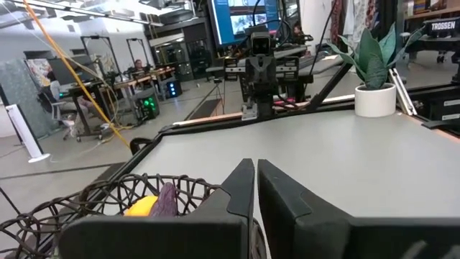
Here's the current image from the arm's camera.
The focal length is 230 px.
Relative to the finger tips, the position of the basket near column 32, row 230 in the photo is lower.
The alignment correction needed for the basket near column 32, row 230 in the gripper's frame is 23.1 centimetres to the left and 13.4 centimetres down.
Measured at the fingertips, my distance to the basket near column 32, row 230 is 28.7 centimetres.
